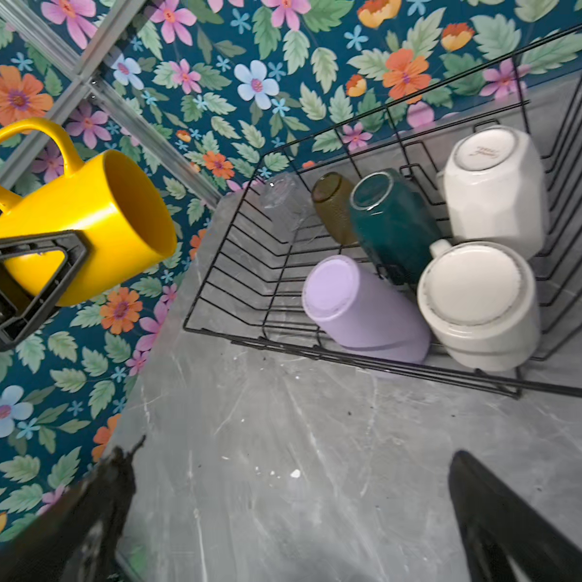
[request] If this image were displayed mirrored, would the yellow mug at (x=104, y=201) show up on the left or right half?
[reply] right
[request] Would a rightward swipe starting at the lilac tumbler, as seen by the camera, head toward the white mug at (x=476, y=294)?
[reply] yes
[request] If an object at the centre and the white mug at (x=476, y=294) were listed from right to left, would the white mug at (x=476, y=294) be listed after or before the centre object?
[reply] before
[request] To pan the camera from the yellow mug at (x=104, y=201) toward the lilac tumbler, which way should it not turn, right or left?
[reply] left
